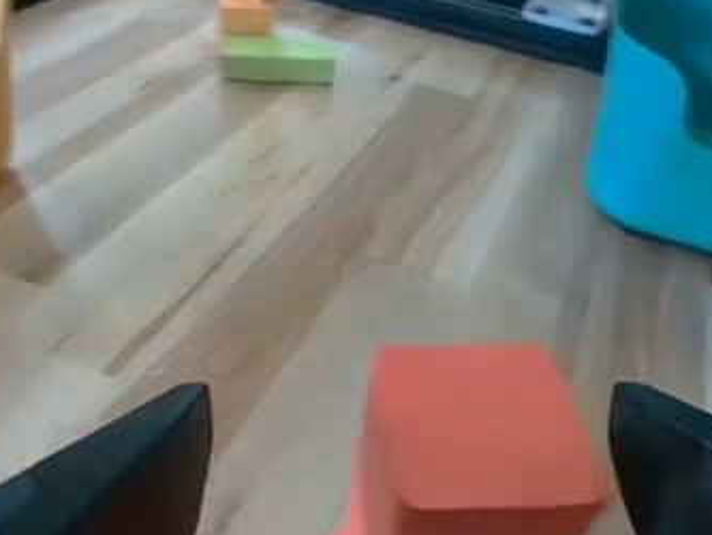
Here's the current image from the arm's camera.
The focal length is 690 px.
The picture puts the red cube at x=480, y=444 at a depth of 95 mm.
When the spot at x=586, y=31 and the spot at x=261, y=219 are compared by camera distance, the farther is the spot at x=586, y=31.
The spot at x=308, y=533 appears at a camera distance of 179 mm.
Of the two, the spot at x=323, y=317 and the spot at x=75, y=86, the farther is the spot at x=75, y=86.
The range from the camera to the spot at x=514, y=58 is 456 mm.
